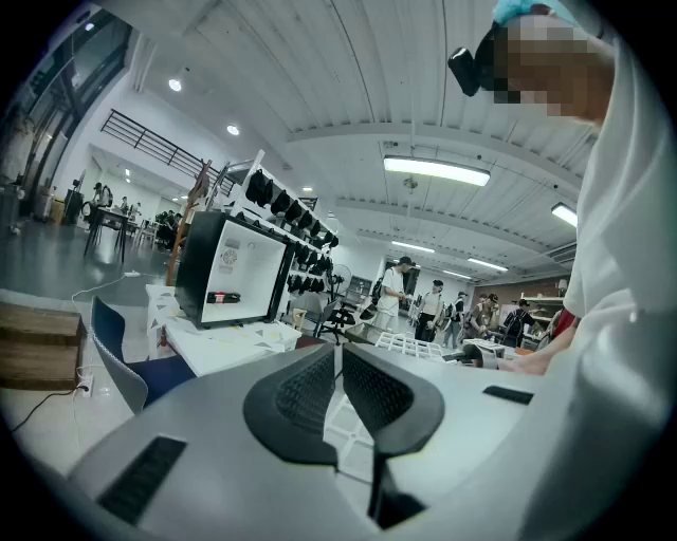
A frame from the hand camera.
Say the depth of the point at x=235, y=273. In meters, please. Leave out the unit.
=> 0.80
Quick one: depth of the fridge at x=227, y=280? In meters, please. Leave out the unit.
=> 0.77
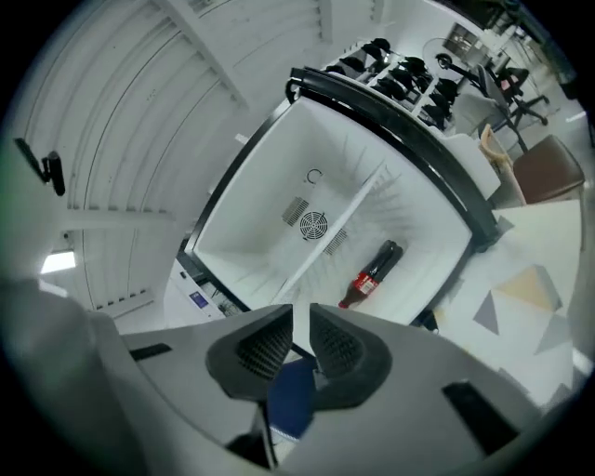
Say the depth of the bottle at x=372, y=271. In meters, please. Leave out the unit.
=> 0.34
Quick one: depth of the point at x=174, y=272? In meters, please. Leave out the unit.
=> 2.63
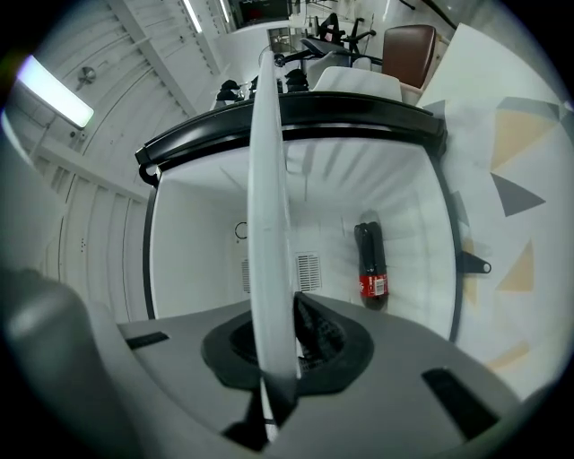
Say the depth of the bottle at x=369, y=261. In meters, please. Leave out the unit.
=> 0.26
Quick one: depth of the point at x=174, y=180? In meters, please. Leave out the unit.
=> 0.17
